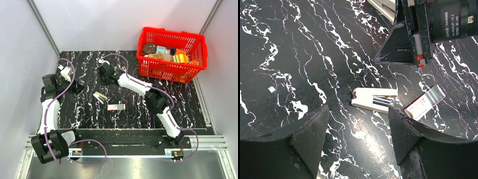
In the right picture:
- how far the red-and-white box at 425,102 from gripper fingers
In centimeters, please.
- 27.4 cm
